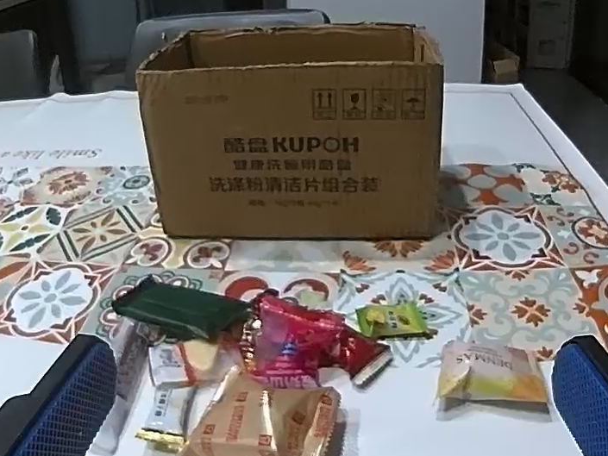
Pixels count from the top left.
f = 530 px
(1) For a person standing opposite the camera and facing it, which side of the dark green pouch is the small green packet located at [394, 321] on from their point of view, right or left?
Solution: Left
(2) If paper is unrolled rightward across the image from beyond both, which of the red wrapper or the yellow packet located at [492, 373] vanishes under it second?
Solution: The yellow packet
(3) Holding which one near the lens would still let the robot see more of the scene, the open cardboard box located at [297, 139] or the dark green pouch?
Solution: The dark green pouch
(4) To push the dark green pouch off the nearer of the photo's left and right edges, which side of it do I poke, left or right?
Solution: Right
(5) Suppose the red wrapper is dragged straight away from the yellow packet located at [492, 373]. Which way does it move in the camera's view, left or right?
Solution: Left
